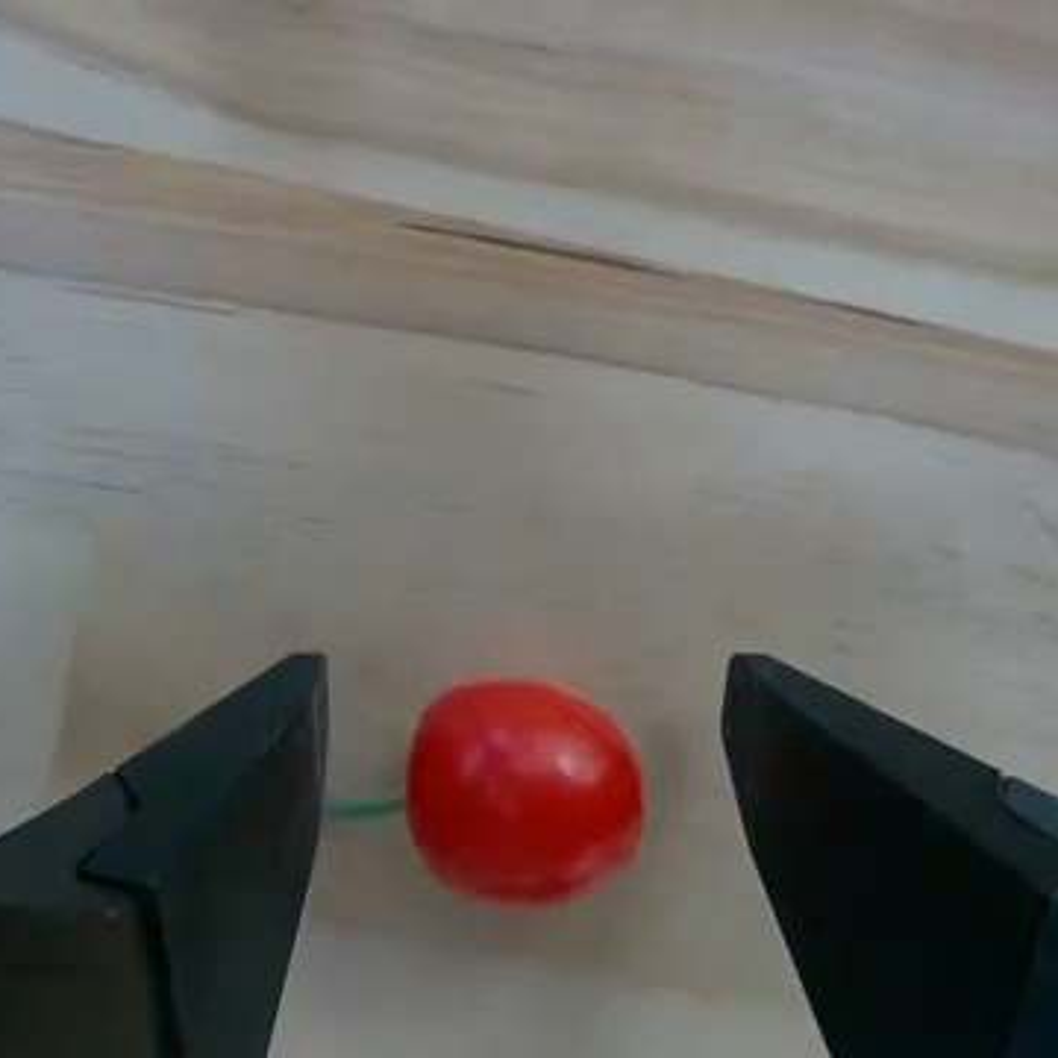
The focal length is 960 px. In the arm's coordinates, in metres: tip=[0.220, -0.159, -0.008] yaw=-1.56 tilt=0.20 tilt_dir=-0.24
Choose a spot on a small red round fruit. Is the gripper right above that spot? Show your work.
Small red round fruit: pixel (524, 792)
Going straight down, the gripper lands at: (548, 702)
Gap right in the picture ≈ -0.003 m
Gap up in the picture ≈ -0.007 m
Picture right, in the arm's axes = (cos(yaw), sin(yaw)) = (cos(-1.56), sin(-1.56)) = (0.011, -1.000)
Picture up, in the arm's axes = (-sin(yaw), cos(yaw)) = (1.000, 0.011)
Move = gap right × picture right + gap up × picture up = -0.003 × (0.011, -1.000) + (-0.007) × (1.000, 0.011) = (-0.007, 0.003) m
New position = tip + move = (0.220, -0.159) + (-0.007, 0.003) = (0.213, -0.156) m
Length of the move = √((-0.007)² + 0.003²) = 0.008 m
Lined up (within 0.02 m)? 0.008 < 0.02, so yes
